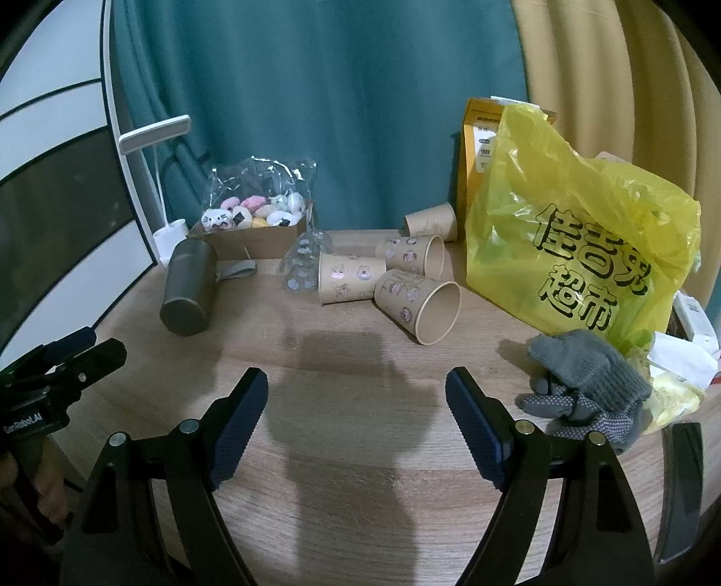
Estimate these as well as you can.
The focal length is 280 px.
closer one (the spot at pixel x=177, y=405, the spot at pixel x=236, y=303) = The spot at pixel x=177, y=405.
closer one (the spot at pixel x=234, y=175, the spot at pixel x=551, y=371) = The spot at pixel x=551, y=371.
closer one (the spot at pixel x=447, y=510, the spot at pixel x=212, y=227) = The spot at pixel x=447, y=510.
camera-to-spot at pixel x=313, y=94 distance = 40.4 cm.
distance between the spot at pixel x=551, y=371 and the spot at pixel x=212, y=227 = 54.1 cm.
